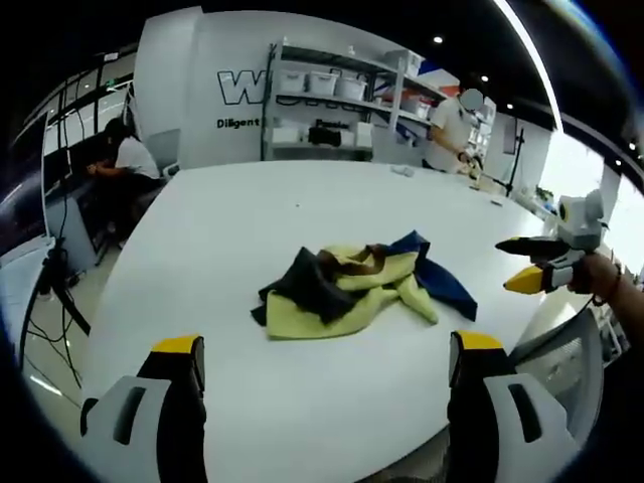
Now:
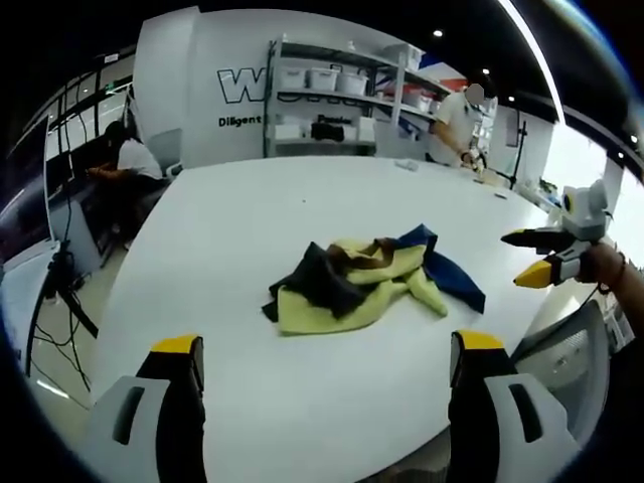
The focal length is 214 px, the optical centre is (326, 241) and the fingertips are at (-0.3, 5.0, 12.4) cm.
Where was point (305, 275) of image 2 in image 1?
[294, 280]
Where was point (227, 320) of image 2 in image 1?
[219, 323]
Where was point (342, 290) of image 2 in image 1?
[331, 296]
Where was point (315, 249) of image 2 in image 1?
[305, 254]
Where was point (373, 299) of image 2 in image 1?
[363, 305]
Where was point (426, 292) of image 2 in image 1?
[416, 299]
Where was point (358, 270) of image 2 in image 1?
[348, 276]
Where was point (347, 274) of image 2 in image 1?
[337, 280]
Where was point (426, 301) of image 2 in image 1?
[416, 308]
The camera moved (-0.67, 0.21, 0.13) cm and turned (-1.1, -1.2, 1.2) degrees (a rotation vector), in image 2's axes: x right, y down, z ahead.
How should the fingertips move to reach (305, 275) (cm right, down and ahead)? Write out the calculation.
Same point in image 1: (294, 280)
Lens distortion: small
Without the rotation = (294, 280) rotated by (1.1, 1.2, -1.2) degrees = (299, 276)
Disparity in x = 299 - 305 = -6 px, too small to triangulate
Depth ≈ 29.4 cm
Right of the camera = (x - centre x) * depth / focal length = (305 - 326) * 29.4 / 214 = -2.9 cm
Down from the camera = (y - centre y) * depth / focal length = (275 - 241) * 29.4 / 214 = 4.7 cm
Offset = (right, down, depth) - fingertips = (-2.9, 4.7, 29.4) - (-0.3, 5.0, 12.4) = (-2.6, -0.3, 17.0) cm
Is that point where the fingertips would close? no
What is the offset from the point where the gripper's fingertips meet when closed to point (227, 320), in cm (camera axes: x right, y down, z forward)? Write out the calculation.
Same point in image 1: (219, 323)
Lens distortion: too large to triangulate
Depth ≈ 25.9 cm
Right of the camera ≈ -13.7 cm
Down from the camera ≈ 10.9 cm
Offset = (right, down, depth) - fingertips = (-13.7, 10.9, 25.9) - (-0.3, 5.0, 12.4) = (-13.4, 5.9, 13.5) cm
Is that point where the fingertips would close? no
